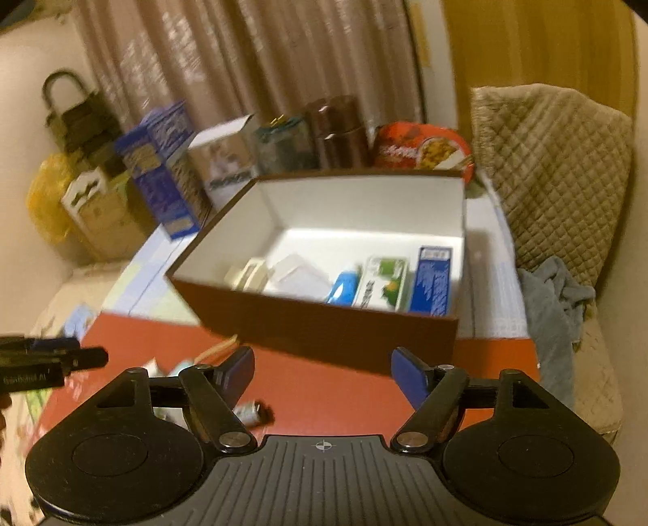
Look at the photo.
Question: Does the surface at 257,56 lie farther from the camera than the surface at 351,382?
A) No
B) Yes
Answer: B

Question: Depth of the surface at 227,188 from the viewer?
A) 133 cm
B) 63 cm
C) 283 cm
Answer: B

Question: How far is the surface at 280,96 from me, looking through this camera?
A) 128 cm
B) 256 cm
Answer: A

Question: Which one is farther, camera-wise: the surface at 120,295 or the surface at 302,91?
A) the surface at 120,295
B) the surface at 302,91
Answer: B

